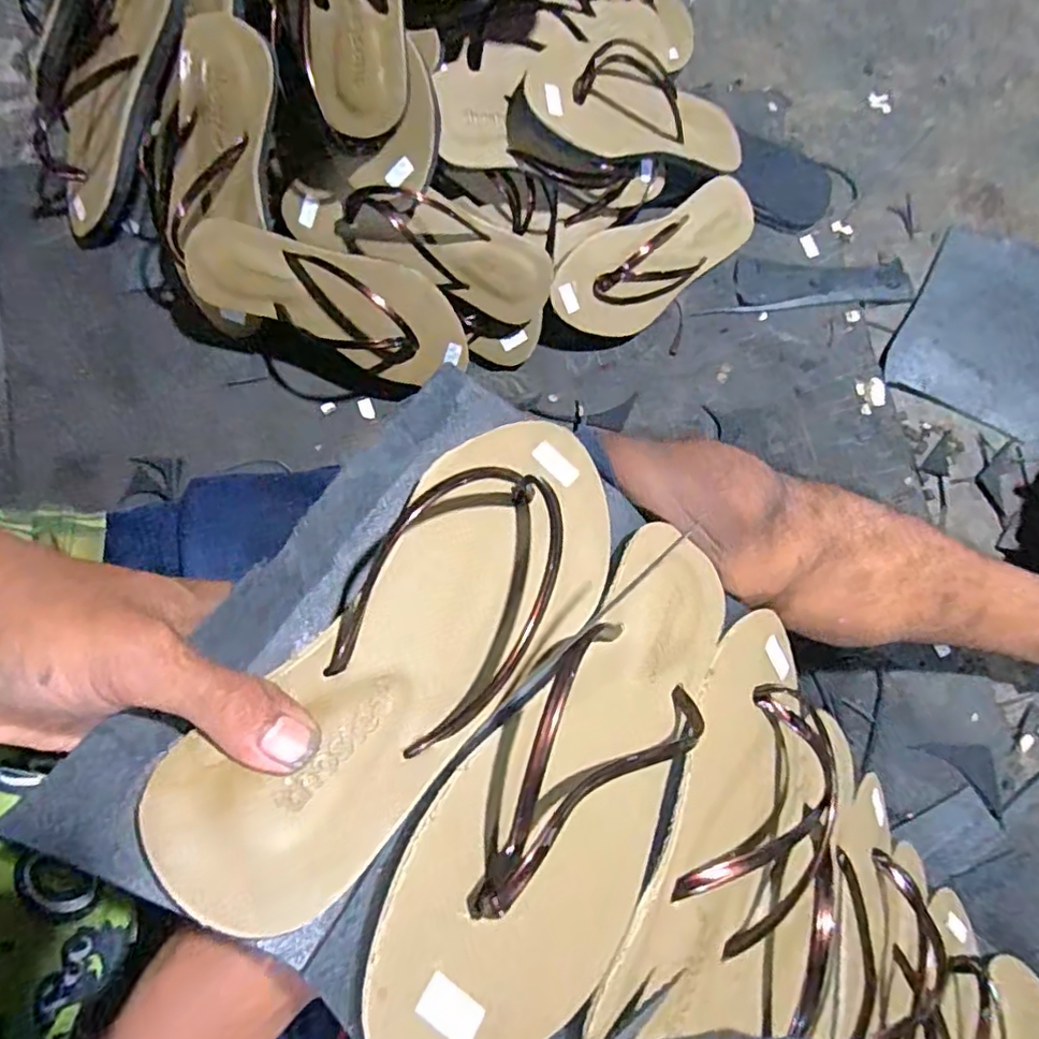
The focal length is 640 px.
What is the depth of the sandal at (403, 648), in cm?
25.9
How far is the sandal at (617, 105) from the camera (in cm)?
56.5
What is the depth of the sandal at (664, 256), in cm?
60.6
